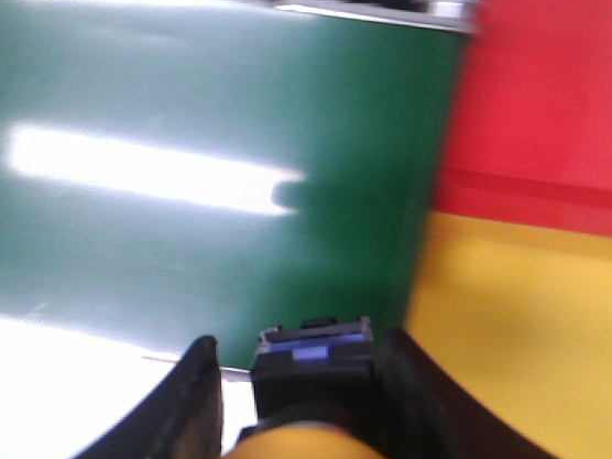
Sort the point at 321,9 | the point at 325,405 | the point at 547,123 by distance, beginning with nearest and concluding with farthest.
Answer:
the point at 325,405 → the point at 321,9 → the point at 547,123

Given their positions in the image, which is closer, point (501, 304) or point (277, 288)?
point (277, 288)

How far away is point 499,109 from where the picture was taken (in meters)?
0.286

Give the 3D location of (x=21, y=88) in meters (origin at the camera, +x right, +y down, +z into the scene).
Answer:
(-0.116, -0.057, 0.221)

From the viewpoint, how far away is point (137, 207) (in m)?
0.224

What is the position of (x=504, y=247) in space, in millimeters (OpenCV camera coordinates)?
(104, 9, 289)

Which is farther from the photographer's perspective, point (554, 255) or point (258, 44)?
point (554, 255)

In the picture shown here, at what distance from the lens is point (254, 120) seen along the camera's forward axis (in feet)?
0.724

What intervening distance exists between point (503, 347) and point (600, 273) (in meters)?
0.063

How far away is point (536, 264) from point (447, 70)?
0.415 ft

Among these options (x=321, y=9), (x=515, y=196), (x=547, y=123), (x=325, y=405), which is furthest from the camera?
(x=547, y=123)

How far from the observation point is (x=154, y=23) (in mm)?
218

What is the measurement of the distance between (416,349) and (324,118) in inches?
5.32

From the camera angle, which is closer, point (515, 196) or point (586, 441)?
point (515, 196)

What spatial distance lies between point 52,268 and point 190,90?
9.4cm

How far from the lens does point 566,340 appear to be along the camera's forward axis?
29.2 cm

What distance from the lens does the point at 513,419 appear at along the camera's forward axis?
295 millimetres

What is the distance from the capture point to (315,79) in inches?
8.61

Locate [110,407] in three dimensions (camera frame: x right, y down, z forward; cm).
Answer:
(-10.9, 9.9, 30.1)

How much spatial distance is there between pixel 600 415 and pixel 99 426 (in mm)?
271

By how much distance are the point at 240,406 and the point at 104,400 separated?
0.278 feet

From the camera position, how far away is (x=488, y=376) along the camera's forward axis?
294 mm

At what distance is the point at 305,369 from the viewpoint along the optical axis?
0.357 feet
